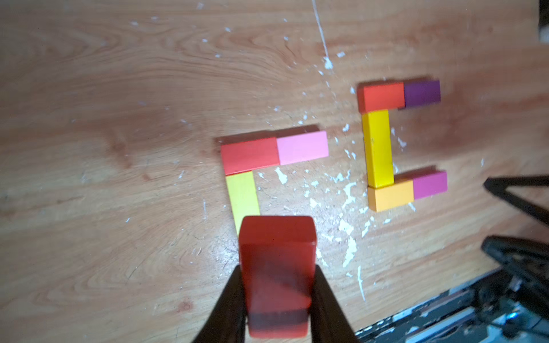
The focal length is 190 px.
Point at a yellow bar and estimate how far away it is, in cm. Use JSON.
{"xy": [242, 196], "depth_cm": 20.7}
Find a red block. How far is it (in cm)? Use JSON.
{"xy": [276, 237], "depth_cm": 7.3}
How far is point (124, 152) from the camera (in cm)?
18.9
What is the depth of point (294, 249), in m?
0.072
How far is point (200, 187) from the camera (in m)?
0.208
